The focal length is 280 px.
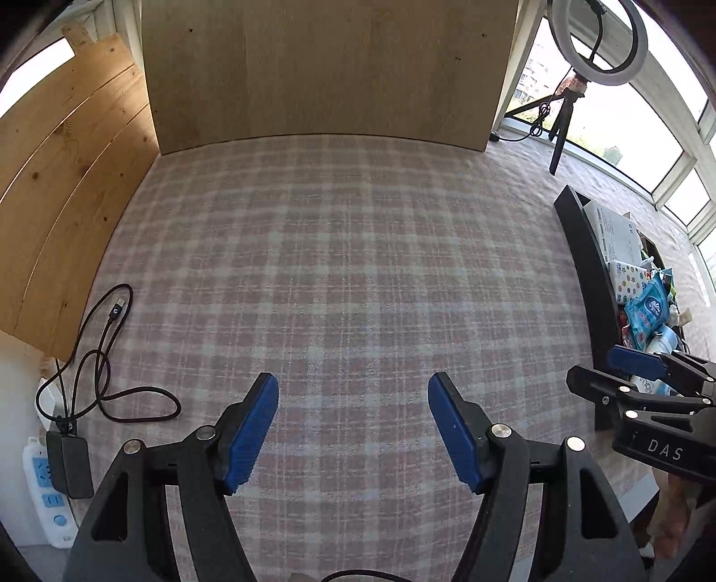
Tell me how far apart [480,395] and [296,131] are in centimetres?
41.4

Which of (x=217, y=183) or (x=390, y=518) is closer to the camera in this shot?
(x=390, y=518)

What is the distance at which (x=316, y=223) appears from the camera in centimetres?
28.4

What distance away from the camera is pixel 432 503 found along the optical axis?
0.18 metres

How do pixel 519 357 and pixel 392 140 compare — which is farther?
pixel 392 140

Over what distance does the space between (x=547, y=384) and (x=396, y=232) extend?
0.756ft

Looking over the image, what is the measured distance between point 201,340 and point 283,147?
0.938 ft

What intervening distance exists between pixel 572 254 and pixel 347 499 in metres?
0.41

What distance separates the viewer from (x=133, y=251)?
0.791ft

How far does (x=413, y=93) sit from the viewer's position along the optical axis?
0.29 m

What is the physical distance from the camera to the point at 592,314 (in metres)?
0.26

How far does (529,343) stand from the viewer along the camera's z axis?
243mm

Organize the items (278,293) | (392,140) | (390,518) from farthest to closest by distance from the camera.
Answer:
(392,140)
(278,293)
(390,518)

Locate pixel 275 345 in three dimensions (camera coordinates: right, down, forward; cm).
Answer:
(-6.7, 3.5, 22.5)

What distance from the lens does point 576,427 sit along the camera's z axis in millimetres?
205

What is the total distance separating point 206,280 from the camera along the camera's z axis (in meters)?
0.24

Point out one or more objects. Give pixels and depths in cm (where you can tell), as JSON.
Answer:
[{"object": "plaid tablecloth", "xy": [339, 250], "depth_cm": 27.1}, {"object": "ring light", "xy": [598, 43]}]

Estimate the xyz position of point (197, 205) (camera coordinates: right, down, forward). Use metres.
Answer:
(-0.191, -0.120, 0.278)
